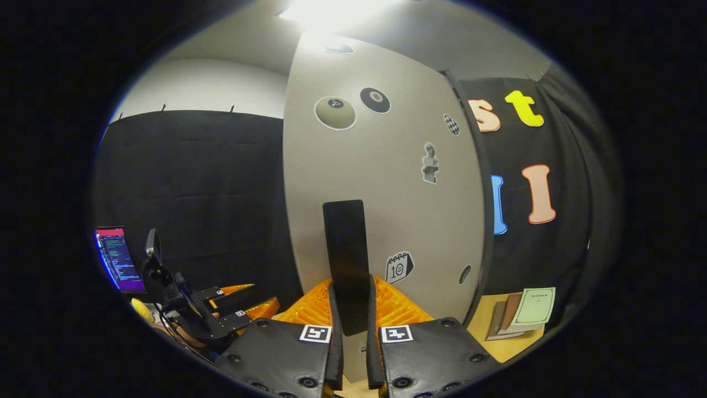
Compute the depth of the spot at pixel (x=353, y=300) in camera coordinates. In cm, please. About 11.9 cm.
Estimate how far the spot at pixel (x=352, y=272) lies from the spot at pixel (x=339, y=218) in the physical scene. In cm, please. About 4.6 cm apart.
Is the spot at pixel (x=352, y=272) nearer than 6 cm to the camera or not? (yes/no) No.
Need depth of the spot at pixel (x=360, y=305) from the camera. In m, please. Maybe 0.119 m.
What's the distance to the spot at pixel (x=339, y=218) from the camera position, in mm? It's roughly 111 mm from the lens.
